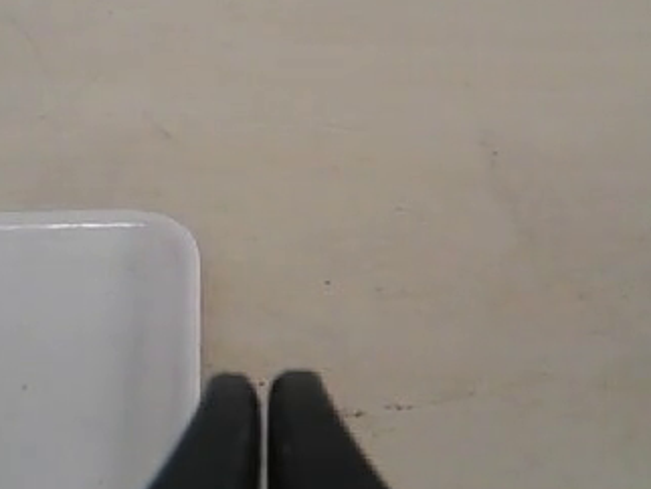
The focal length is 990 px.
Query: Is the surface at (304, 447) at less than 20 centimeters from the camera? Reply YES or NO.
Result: YES.
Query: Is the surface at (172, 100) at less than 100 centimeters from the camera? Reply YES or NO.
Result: YES.
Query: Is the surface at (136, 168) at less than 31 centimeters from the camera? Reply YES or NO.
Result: NO.
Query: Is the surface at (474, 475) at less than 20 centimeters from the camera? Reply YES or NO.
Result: NO.
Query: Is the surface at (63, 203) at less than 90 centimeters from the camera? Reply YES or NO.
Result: YES.
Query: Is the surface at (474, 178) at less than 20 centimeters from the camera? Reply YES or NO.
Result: NO.
